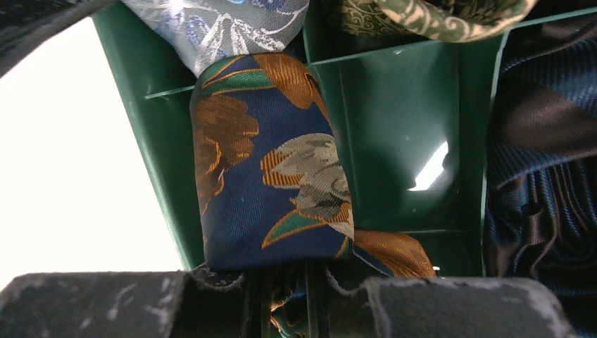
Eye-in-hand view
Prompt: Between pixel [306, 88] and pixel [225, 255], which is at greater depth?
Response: Pixel [306, 88].

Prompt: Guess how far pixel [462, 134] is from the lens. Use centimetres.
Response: 15.6cm.

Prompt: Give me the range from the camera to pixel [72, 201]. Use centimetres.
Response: 26.0cm.

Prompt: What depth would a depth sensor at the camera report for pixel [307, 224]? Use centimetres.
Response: 8.2cm.

